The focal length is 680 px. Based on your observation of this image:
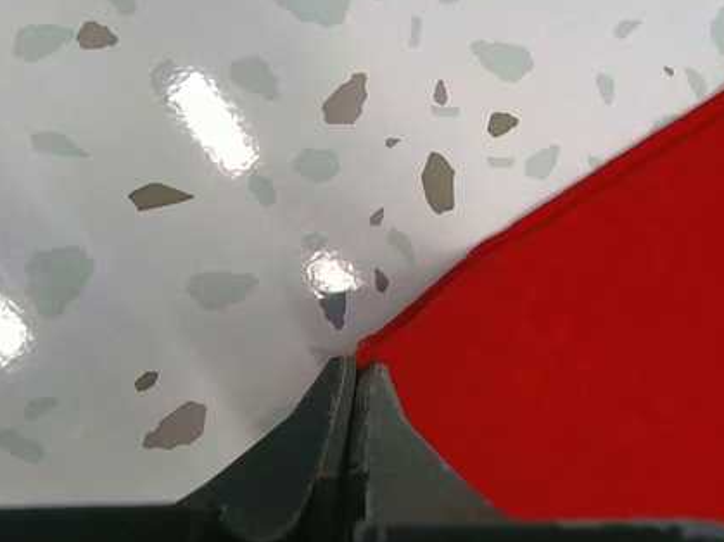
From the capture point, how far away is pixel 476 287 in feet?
0.777

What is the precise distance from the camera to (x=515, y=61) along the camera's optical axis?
243 mm

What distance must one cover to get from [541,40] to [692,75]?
7.0 cm

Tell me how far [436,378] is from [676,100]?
0.490 feet

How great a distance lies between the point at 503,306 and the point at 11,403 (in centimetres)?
16.0

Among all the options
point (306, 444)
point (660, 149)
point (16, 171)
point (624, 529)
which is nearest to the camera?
point (624, 529)

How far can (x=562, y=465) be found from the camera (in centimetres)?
23.7

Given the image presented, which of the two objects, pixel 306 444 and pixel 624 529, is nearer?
pixel 624 529

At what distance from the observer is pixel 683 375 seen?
9.89 inches

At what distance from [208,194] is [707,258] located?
19.2 centimetres

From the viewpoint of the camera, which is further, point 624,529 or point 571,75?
point 571,75

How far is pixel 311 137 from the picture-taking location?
8.81 inches

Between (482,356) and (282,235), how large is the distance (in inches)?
3.17

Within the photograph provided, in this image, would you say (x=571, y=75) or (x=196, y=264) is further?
(x=571, y=75)

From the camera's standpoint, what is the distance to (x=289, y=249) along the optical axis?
0.222m

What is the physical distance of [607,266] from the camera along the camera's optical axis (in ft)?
0.820

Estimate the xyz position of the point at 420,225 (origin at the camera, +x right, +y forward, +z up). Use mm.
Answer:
(21, 234, 16)

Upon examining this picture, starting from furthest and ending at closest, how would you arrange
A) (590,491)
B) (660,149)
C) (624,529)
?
1. (660,149)
2. (590,491)
3. (624,529)

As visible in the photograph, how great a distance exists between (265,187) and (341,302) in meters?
0.046

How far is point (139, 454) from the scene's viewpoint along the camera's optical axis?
211 millimetres

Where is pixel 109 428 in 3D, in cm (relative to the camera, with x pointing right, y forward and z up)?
(-7.7, 20.9, -4.8)

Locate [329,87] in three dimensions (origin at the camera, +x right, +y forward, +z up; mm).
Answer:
(-11, 225, 61)

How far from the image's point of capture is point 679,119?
0.860 ft
